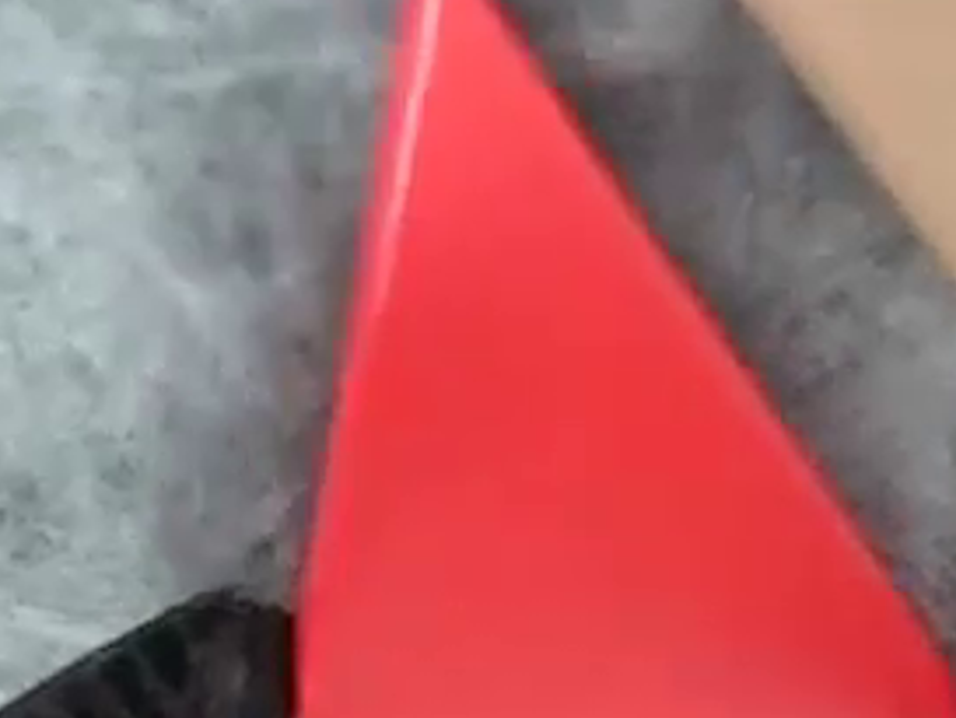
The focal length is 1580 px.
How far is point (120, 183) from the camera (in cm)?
10.1
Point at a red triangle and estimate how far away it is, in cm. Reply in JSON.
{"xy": [618, 656], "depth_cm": 11.0}
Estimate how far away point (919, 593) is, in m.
0.113
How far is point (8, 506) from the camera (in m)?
0.112
